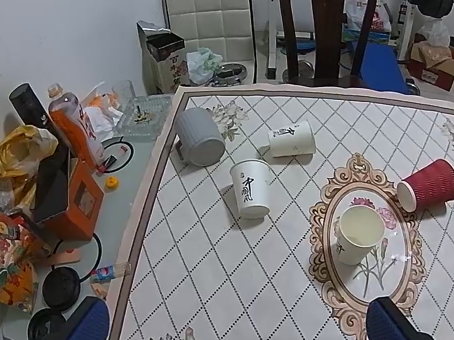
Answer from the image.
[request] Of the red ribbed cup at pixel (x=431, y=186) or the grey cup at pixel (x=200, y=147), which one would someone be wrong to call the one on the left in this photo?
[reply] the red ribbed cup
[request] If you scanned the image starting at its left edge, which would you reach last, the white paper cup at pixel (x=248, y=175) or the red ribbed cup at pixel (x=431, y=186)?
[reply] the red ribbed cup
